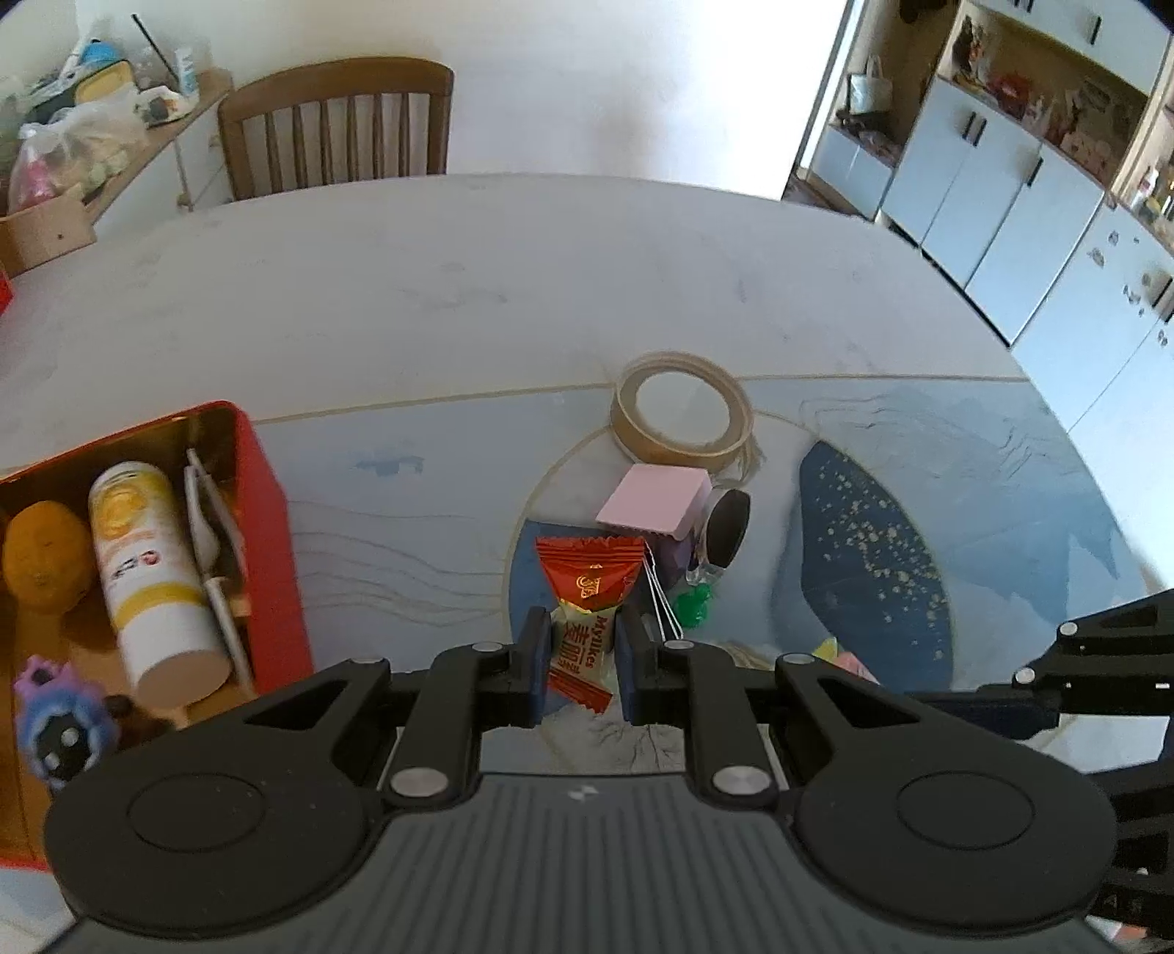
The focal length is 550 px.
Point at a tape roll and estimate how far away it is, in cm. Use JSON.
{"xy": [646, 445], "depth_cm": 27.3}
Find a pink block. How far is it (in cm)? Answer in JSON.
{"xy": [654, 498], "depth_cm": 25.0}
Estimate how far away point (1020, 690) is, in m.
0.120
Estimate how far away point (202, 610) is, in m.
0.172
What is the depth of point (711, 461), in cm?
27.4
